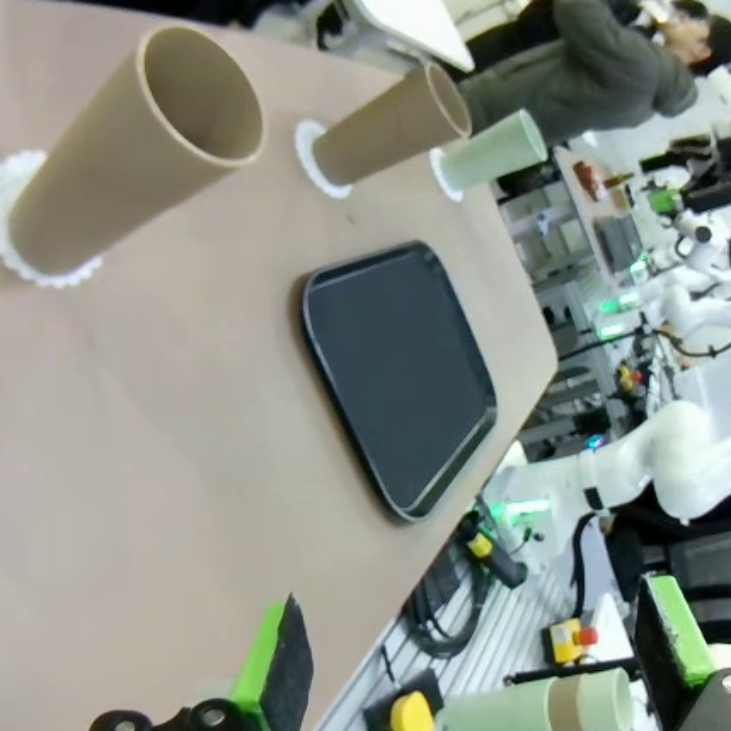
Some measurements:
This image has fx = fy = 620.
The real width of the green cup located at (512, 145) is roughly 69 millimeters.
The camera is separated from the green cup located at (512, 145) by 837 millimeters.
